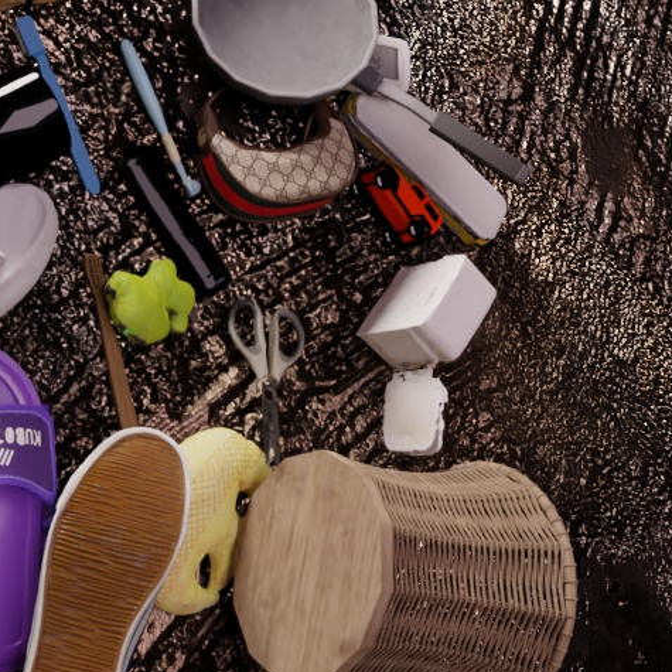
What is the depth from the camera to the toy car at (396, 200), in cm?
127.7
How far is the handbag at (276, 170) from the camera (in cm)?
122.2
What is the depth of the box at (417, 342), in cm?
122.6
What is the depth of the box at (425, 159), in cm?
131.4
